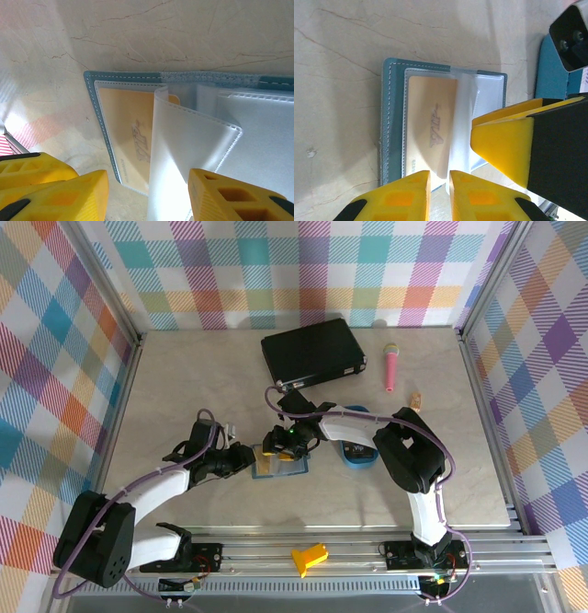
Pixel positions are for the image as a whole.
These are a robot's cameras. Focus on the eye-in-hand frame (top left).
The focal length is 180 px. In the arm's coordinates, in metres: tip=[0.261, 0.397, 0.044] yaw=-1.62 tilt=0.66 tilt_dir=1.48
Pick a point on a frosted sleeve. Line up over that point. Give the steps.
Frosted sleeve: at (183, 148)
Going straight down, the gripper lands at: (161, 165)
Error right in the picture: about 0.011 m
Error up in the picture: about 0.016 m
Picture right, in the arm's axes = (cos(yaw), sin(yaw)) = (cos(-1.62), sin(-1.62)) = (-0.049, -0.999)
Picture up, in the arm's axes = (-sin(yaw), cos(yaw)) = (0.999, -0.049)
Move = error right * picture right + error up * picture up = 0.011 * (-0.049, -0.999) + 0.016 * (0.999, -0.049) = (0.015, -0.012) m
New position = tip + move = (0.261, 0.397) + (0.015, -0.012) = (0.276, 0.385) m
Distance to move = sqrt(0.015^2 + (-0.012)^2) = 0.019 m
Lined up before moving (within 0.02 m)? 0.019 < 0.02, so yes
